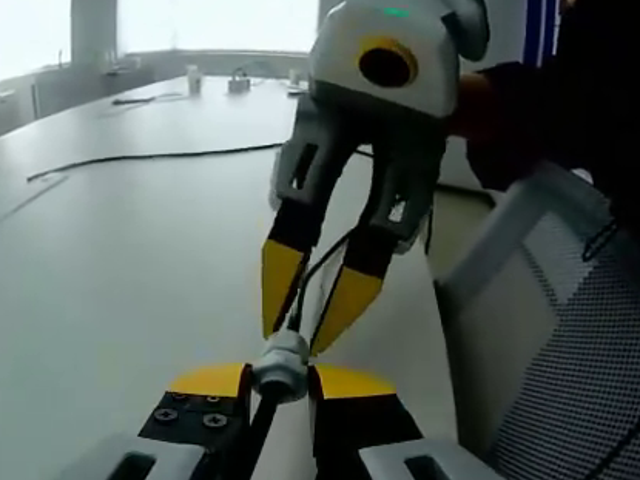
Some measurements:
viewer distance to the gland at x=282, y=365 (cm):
11.5
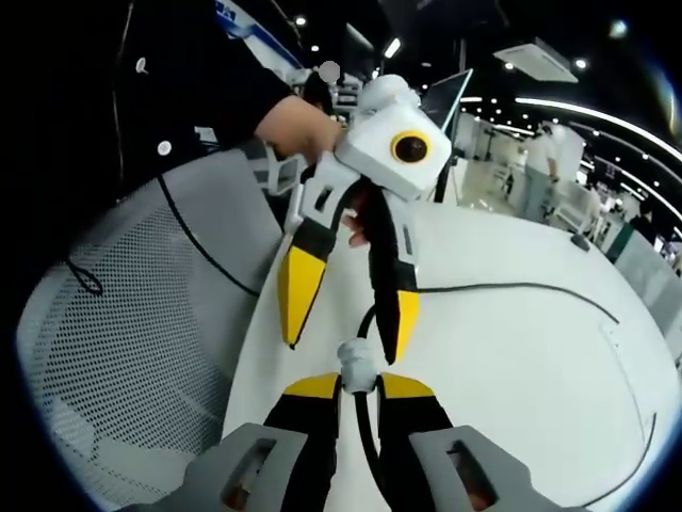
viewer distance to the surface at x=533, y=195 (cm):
221.4
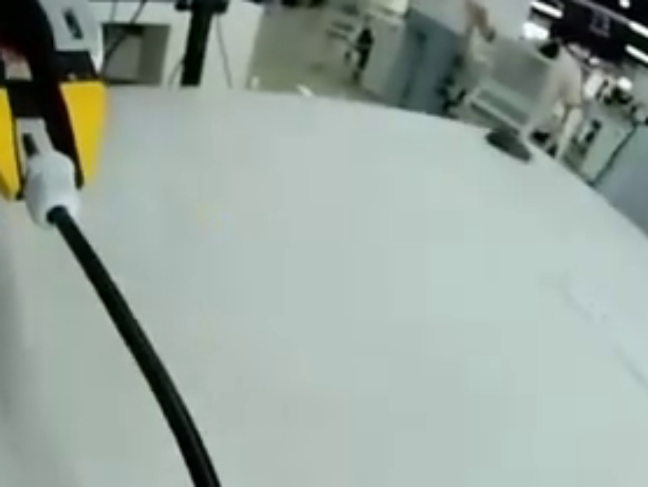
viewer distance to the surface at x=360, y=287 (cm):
35.4
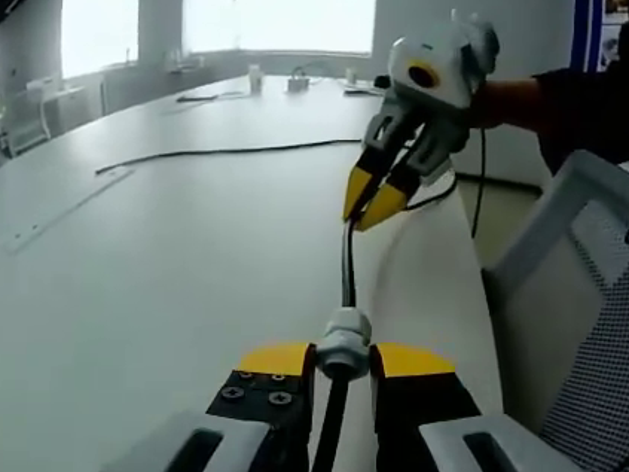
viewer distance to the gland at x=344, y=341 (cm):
11.9
